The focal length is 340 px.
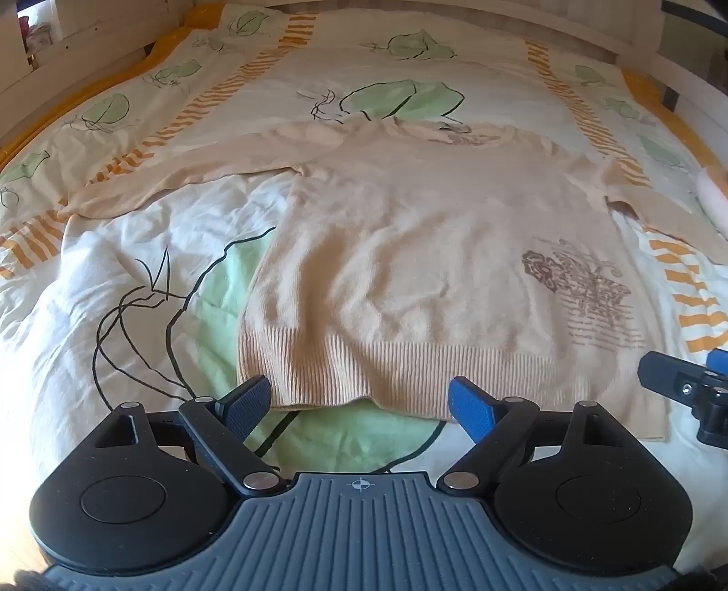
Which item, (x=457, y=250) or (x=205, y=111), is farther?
(x=205, y=111)

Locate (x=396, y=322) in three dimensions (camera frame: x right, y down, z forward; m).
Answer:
(0.026, 0.013, 0.247)

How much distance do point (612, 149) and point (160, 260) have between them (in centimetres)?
77.3

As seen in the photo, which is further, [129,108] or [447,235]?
[129,108]

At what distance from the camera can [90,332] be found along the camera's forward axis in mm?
171

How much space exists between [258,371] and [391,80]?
71.7 cm

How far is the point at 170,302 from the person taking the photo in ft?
0.887

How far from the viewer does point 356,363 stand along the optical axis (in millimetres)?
219

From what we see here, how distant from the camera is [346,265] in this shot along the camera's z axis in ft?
0.924

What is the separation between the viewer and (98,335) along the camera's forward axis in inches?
6.85

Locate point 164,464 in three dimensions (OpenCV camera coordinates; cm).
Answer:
(-4.4, 3.6, 6.0)

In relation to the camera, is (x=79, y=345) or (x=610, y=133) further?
(x=610, y=133)

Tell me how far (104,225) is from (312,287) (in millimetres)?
323

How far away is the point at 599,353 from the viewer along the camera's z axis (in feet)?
0.735

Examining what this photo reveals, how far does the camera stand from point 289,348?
220 millimetres

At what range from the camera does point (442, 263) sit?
28.1 centimetres

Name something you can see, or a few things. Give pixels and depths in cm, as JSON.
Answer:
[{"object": "cream knit sweater", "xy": [409, 254], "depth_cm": 29.0}]

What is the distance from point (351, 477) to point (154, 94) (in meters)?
0.907
